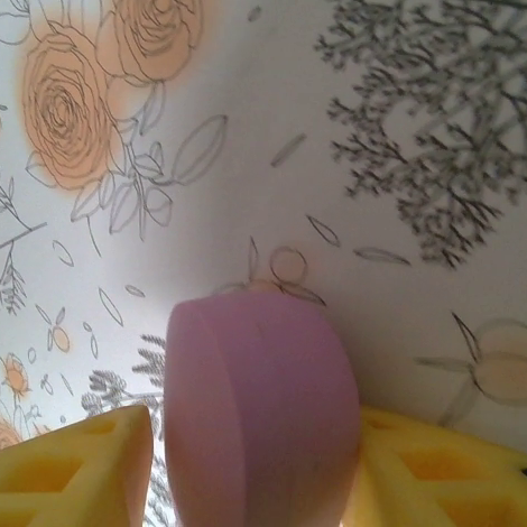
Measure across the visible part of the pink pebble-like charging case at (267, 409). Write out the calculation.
Real size ≈ 3.8 cm
Edges: (165, 409), (359, 409)
Apparent size = 359 − 165 = 194 px
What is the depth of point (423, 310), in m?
0.078
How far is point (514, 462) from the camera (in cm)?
6.5
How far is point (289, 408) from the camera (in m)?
0.070
